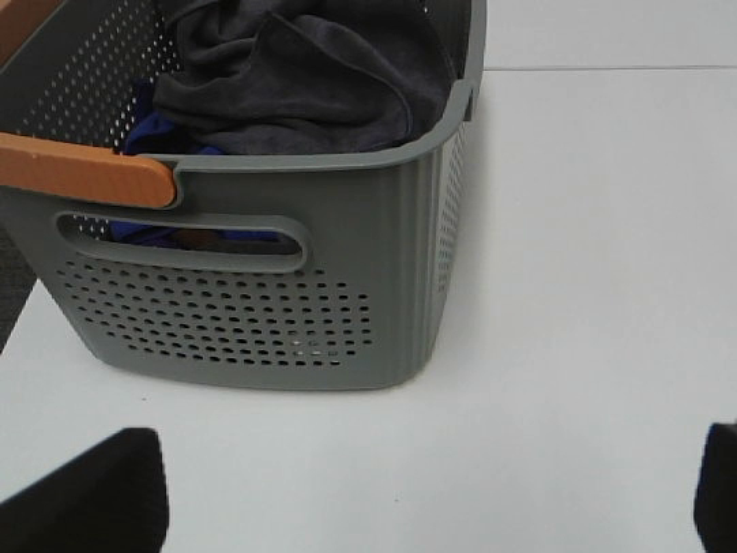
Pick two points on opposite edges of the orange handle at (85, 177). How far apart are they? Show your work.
Real span ≈ 2.6 cm
Edge pixels: (82, 201), (91, 145)
Apparent span = √((91 − 82)² + (201 − 145)²) = 57 px
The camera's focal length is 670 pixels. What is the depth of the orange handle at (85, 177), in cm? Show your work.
Distance from the camera = focal length × real span / apparent span = 670 × 2.6 / 57 = 30.6 cm
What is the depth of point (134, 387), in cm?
43.4
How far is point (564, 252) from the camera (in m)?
0.521
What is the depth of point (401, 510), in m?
0.379
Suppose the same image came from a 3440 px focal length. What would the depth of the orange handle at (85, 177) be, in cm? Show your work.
Distance from the camera = focal length × real span / apparent span = 3440 × 2.6 / 57 = 156.9 cm
